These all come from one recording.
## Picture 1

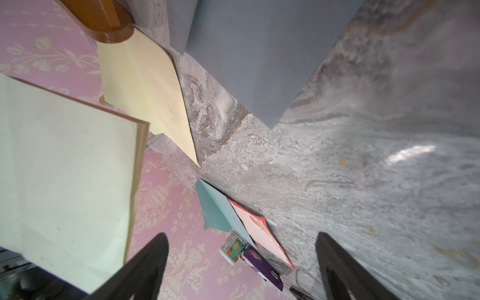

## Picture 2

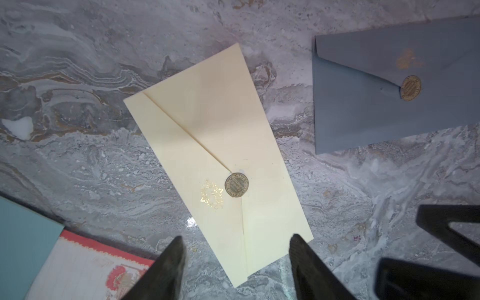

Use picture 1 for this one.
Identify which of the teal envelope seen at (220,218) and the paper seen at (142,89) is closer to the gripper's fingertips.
The paper

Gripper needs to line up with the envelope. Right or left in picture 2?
Left

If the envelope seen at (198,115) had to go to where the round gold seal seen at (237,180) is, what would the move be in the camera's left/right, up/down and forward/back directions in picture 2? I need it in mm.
Right by 36 millimetres, down by 61 millimetres, forward by 19 millimetres

